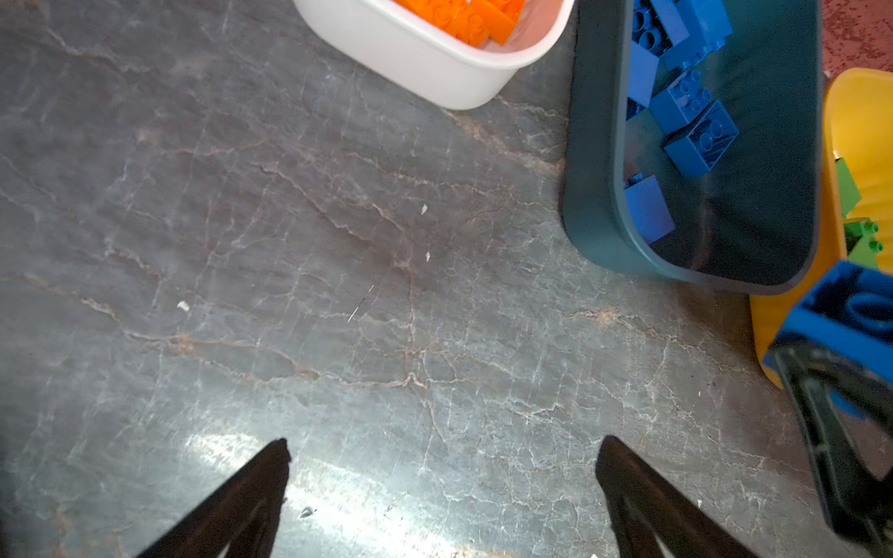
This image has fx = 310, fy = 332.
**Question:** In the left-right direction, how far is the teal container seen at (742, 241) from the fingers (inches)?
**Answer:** Lining my fingers up with the teal container seen at (742, 241) takes a sideways move of 9.1 inches right.

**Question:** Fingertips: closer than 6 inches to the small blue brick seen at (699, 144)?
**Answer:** No.

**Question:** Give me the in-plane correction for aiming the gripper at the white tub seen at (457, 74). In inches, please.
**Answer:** Centering the claw on the white tub seen at (457, 74) means moving it 0.4 inches right and 4.0 inches up.

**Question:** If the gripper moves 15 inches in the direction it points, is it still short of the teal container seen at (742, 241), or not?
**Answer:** No.

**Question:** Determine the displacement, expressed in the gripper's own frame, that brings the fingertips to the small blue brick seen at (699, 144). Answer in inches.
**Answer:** The fingertips will meet the small blue brick seen at (699, 144) after a gripper-frame move of 7.9 inches right, 2.5 inches up and 7.6 inches forward.

